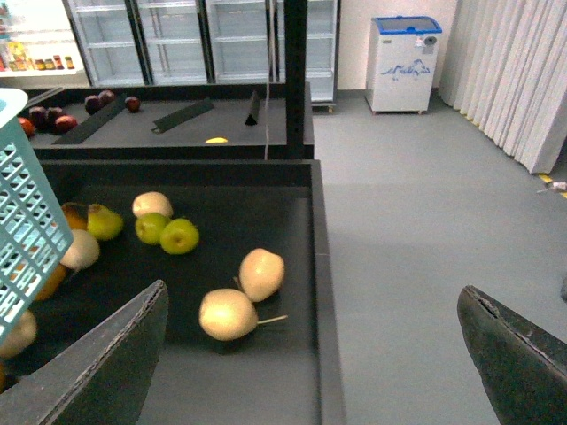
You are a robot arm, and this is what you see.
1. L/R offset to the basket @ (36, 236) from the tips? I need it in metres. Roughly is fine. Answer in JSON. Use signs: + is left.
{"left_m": 0.30}
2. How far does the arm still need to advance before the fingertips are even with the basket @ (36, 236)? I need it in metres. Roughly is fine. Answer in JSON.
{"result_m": 0.26}
